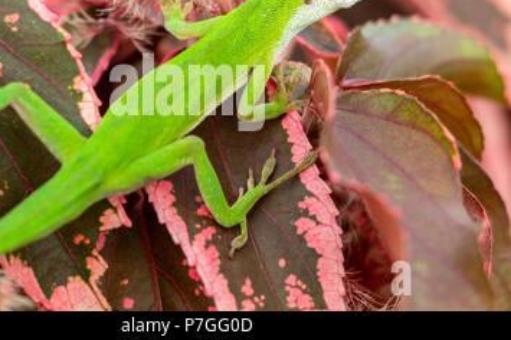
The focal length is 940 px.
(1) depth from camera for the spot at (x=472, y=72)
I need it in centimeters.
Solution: The depth is 20.7 centimeters.
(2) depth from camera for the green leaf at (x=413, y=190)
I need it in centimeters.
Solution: The depth is 14.5 centimeters.
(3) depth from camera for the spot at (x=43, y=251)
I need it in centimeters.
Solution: The depth is 15.0 centimeters.
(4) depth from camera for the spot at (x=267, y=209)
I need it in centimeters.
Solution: The depth is 15.6 centimeters.
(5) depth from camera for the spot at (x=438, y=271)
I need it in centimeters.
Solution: The depth is 13.9 centimeters.
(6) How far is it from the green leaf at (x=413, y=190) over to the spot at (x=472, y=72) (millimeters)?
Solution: Roughly 70 millimeters in a straight line.
